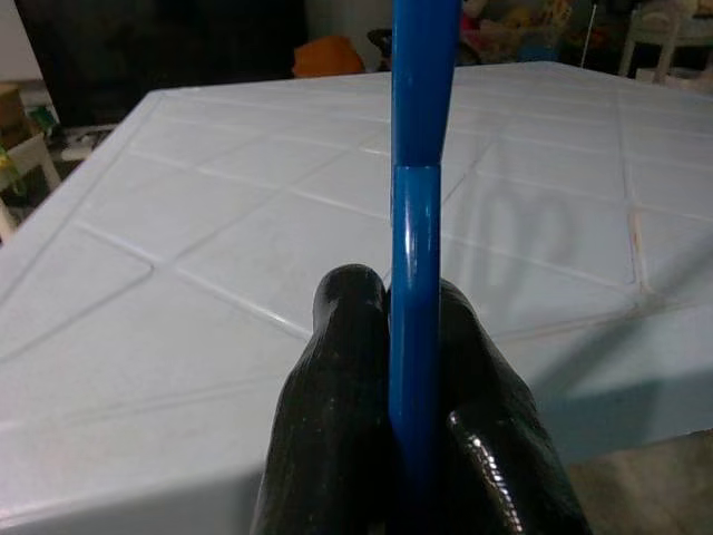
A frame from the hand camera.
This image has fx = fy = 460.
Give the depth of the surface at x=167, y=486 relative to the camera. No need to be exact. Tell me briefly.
About 13 centimeters.
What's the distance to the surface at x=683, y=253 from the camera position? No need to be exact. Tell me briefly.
Roughly 24 centimeters.
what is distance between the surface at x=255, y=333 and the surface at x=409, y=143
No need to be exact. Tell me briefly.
roughly 15 centimeters
